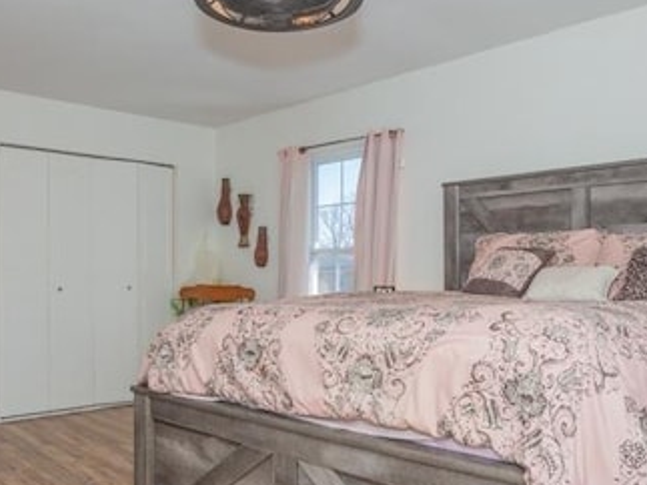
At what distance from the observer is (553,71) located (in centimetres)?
371

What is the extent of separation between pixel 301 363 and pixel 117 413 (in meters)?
3.79

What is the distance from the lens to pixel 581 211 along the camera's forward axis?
11.3 feet

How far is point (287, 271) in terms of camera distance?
5231 mm

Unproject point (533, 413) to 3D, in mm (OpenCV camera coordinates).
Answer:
(463, 378, 1416)

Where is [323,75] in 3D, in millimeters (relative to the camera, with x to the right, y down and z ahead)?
(4, -1126, 4561)

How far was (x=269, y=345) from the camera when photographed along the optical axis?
203 cm

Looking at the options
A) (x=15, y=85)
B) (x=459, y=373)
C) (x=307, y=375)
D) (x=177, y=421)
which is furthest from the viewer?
(x=15, y=85)

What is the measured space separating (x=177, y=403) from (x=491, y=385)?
1.27m

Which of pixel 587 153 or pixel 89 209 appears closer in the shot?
pixel 587 153

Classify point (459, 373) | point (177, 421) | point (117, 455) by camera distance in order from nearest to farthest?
point (459, 373) → point (177, 421) → point (117, 455)

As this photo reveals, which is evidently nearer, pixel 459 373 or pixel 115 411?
pixel 459 373

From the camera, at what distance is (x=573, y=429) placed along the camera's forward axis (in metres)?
1.39

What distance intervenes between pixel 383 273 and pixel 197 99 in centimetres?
203

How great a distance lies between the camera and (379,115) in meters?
4.68

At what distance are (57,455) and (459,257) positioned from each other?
2.72 meters

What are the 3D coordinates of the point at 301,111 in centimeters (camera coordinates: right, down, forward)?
(-17, -103, 531)

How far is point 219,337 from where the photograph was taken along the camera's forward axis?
2240 mm

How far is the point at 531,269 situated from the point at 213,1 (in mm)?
1869

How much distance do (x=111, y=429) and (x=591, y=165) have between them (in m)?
3.58

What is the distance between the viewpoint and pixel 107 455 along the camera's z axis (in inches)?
156

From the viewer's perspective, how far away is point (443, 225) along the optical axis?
415cm

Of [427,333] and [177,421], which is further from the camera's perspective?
[177,421]
